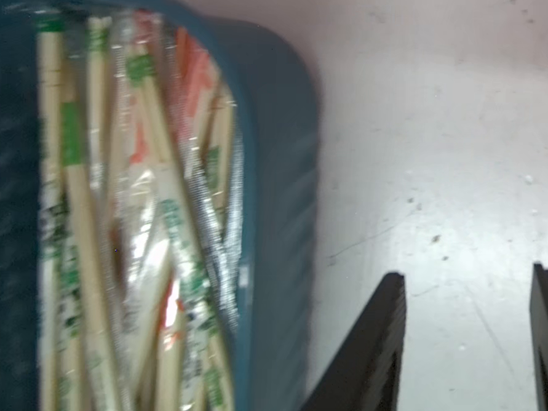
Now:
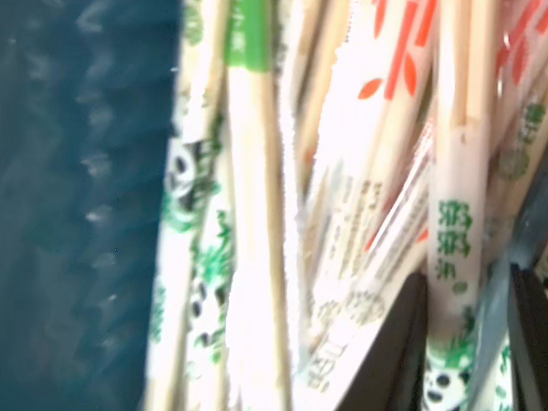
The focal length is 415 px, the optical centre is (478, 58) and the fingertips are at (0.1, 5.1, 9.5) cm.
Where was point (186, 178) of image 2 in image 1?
[48, 227]
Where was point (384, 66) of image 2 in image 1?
[134, 148]
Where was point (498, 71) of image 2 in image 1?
[175, 139]
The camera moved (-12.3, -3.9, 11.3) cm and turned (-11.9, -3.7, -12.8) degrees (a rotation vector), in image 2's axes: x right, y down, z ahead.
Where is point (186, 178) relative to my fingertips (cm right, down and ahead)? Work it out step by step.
In image 1: (48, 227)
Lens distortion: small, but non-square pixels can throw off triangulation
Estimated depth ≈ 9.5 cm
Right of the camera = (x - centre x) * depth / focal length = (186 - 478) * 9.5 / 415 = -6.7 cm
Down from the camera = (y - centre y) * depth / focal length = (178 - 58) * 9.5 / 415 = 2.7 cm
Offset = (right, down, depth) - fingertips = (-6.7, 2.7, 9.5) - (0.1, 5.1, 9.5) = (-6.8, -2.4, 0.0) cm
Between the fingers? no
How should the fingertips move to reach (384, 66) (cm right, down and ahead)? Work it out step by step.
In image 1: (134, 148)
Lens distortion: small
Without the rotation = (134, 148) rotated by (11.9, 3.7, 12.8) degrees = (177, -12)
Disparity in x = 177 - 384 = -207 px
Pixels from centre = 177 - 478 = -301 px
Depth = (focal length * move right - pixels from centre * move ahead) / disparity = (415 * (-12.3) - (-301) * 11.3) / (-207) = (-5104.5 - (-3401.3)) / (-207) = -1703.2 / (-207) = 8.2 cm
Right of the camera = (x - centre x) * depth / focal length = (384 - 478) * 8.2 / 415 = -1.9 cm
Down from the camera = (y - centre y) * depth / focal length = (66 - 58) * 8.2 / 415 = 0.2 cm
Offset = (right, down, depth) - fingertips = (-1.9, 0.2, 8.2) - (0.1, 5.1, 9.5) = (-2.0, -4.9, -1.3) cm
Between the fingers? no
